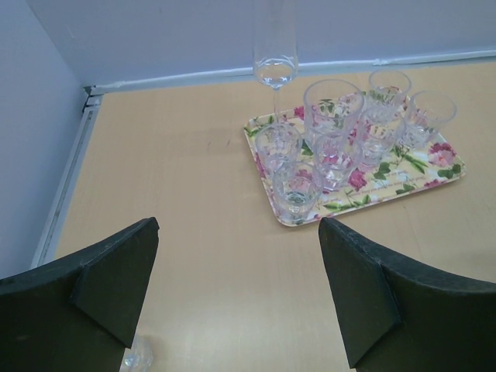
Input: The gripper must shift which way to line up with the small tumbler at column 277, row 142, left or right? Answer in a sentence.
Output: In the photo, the small tumbler at column 277, row 142 is found to the right of the gripper.
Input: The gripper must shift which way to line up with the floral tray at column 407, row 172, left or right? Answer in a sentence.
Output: In the photo, the floral tray at column 407, row 172 is found to the right of the gripper.
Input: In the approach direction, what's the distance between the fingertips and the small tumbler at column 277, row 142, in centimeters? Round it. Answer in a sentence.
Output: Only counting the approach direction, the small tumbler at column 277, row 142 is forward of the fingertip plane by 30 centimeters.
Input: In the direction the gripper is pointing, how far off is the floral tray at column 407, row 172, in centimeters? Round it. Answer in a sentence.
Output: To be level with the floral tray at column 407, row 172, the gripper must still advance 23 centimeters.
